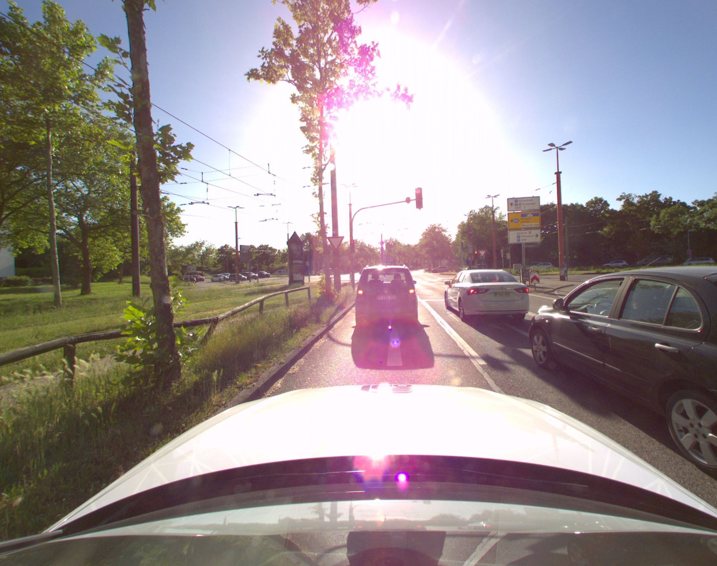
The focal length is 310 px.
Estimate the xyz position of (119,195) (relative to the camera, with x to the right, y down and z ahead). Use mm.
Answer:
(-19647, -7237, 27036)

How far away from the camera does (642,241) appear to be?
176 feet

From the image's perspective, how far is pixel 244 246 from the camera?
56.1 metres

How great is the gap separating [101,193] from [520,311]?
2888 cm

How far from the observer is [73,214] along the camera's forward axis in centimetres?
2452

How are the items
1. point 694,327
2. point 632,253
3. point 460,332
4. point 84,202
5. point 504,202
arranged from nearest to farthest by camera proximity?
point 694,327 → point 460,332 → point 504,202 → point 84,202 → point 632,253

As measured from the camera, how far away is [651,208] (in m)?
53.9

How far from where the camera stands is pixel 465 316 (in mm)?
8680

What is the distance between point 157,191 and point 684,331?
538cm

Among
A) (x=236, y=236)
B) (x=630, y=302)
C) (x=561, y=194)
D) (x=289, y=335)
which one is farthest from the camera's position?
(x=236, y=236)

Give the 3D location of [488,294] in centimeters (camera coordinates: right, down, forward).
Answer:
(347, 31, 800)

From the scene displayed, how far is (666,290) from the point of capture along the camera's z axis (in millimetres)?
2820

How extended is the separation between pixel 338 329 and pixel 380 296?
1.35 metres

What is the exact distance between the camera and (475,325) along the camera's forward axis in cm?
803

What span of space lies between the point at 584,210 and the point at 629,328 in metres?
76.0

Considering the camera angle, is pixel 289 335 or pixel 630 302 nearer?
pixel 630 302

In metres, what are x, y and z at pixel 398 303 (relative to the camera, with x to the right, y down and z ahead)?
(1.05, 0.51, 8.04)

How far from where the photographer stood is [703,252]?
49.8 meters

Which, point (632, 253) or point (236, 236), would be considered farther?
point (632, 253)

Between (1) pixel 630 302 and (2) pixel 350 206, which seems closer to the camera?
(1) pixel 630 302

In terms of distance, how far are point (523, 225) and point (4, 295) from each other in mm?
43575

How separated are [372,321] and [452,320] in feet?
7.52

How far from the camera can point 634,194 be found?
57128 mm
